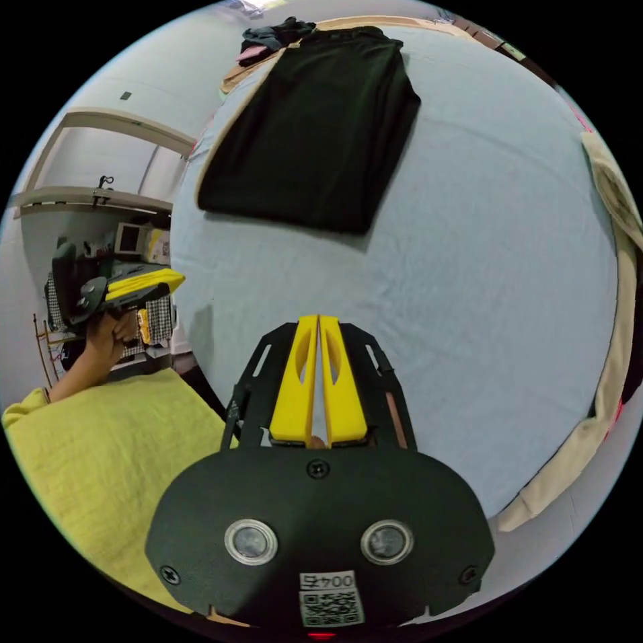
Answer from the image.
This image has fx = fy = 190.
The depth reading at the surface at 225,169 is 23.5 centimeters.
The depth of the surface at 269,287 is 24.9 centimeters.
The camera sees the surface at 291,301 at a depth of 23.8 centimeters.
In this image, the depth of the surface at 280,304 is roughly 24.5 centimeters.
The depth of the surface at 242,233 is 25.9 centimeters.
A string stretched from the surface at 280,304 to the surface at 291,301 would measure 1.8 centimeters.
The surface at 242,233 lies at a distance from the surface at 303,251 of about 11.8 centimeters.
